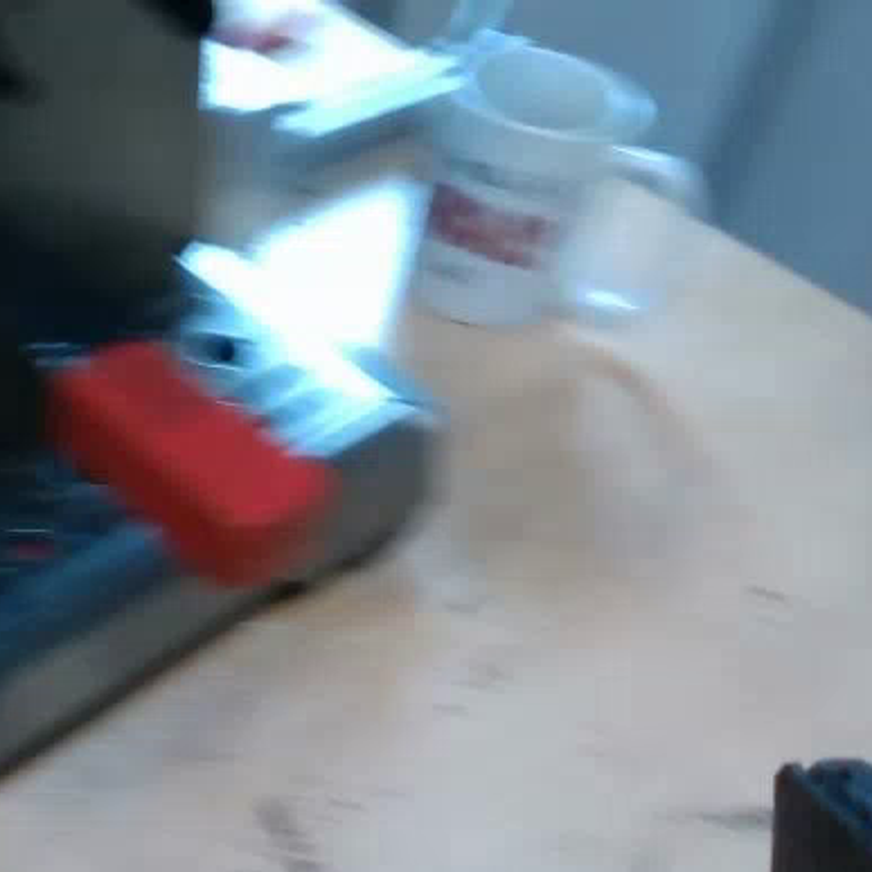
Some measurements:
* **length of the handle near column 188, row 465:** 2.0 in.
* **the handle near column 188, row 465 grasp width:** 1.0 in.
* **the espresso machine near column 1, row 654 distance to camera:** 14.4 in.
